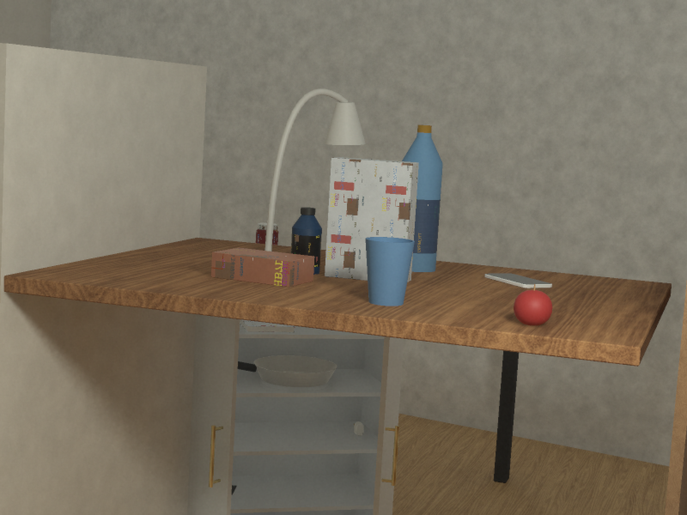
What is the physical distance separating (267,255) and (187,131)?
0.666 meters

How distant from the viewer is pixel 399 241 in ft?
7.208

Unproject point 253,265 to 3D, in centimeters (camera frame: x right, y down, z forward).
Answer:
(-17.0, 1.5, 232.2)

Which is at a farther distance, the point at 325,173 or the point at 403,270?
the point at 325,173

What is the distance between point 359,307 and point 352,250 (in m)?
0.350

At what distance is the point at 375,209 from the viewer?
2422mm

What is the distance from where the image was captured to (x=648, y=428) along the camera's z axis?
15.400 ft

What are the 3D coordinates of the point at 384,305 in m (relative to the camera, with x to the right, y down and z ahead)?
(0.071, 0.083, 2.145)

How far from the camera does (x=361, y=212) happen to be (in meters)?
2.430

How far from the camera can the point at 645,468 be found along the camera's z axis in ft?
15.165

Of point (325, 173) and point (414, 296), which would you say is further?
point (325, 173)

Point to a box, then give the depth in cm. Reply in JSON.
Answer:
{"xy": [263, 267], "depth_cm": 231.4}

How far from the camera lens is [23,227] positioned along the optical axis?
2.278 metres

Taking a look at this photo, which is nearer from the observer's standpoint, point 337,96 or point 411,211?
point 411,211

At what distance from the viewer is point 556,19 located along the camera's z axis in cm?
475.2

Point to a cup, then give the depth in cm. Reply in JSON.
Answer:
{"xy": [388, 269], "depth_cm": 212.9}

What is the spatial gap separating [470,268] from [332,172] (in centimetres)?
46.6

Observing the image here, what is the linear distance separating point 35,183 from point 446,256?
294.1 cm

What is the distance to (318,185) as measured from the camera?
17.545 ft
